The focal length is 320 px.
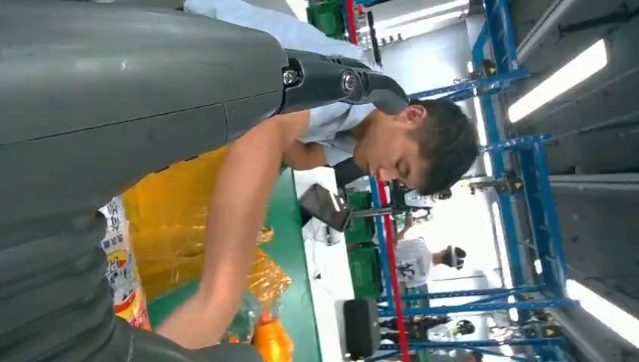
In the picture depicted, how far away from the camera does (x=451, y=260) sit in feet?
8.57

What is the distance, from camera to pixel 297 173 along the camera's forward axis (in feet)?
3.10
